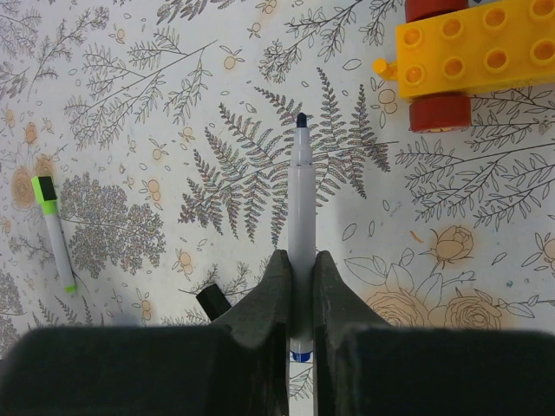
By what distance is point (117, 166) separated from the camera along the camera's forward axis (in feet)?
1.007

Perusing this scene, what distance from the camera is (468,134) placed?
17.5cm

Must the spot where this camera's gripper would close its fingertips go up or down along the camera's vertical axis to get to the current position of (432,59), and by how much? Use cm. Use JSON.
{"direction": "up", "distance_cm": 8.3}

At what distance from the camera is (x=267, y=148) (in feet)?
0.769

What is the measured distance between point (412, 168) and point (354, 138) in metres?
0.036

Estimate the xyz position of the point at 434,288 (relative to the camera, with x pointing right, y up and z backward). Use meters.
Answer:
(0.082, -0.042, -0.189)

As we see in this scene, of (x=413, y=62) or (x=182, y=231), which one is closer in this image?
(x=413, y=62)

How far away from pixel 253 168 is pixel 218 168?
0.094ft

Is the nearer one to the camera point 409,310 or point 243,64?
point 409,310

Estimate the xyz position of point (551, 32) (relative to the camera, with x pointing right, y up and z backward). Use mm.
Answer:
(102, 65, -131)

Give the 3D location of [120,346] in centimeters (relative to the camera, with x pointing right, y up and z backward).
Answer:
(-1.4, -1.2, -3.5)

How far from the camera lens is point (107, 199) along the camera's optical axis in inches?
12.47

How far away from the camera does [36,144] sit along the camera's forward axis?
14.21 inches

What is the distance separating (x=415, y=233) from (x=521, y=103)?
0.078 metres

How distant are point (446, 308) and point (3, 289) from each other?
443 mm

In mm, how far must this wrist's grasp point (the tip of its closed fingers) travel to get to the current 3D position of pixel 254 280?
106

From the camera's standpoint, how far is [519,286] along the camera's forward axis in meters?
0.169

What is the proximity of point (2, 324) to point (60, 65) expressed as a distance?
0.289 metres

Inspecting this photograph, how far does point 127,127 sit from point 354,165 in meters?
0.185

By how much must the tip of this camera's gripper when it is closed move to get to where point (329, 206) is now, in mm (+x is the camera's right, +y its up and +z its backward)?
(20, 21, -68)

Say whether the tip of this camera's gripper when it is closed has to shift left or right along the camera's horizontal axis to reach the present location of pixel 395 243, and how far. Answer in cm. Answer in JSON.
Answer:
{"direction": "right", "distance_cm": 5.3}

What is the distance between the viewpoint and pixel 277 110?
0.229m

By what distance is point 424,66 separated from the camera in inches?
6.18

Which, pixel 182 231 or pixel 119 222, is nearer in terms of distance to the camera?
pixel 182 231

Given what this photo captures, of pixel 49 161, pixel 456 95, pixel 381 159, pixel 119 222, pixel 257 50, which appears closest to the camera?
pixel 456 95

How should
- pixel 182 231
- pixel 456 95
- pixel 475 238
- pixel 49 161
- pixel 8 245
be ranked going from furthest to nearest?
pixel 8 245
pixel 49 161
pixel 182 231
pixel 475 238
pixel 456 95

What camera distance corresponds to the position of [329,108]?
0.211 meters
